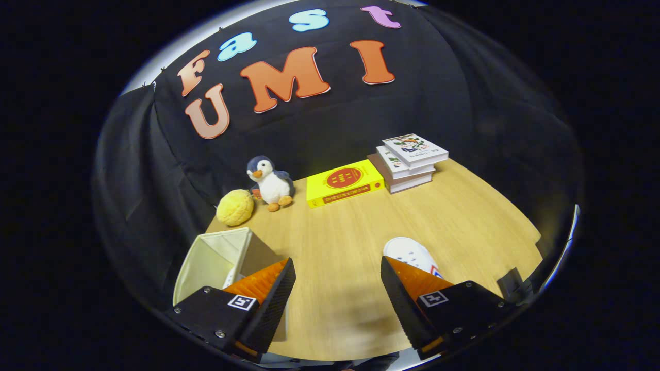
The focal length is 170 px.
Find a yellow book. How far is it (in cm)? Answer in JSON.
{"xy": [353, 179], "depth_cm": 57.6}
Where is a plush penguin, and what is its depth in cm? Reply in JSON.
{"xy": [274, 181], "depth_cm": 57.8}
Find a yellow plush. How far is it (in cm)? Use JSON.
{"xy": [232, 213], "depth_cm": 53.7}
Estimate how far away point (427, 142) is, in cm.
55.7
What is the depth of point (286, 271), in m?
0.12
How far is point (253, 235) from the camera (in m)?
0.29
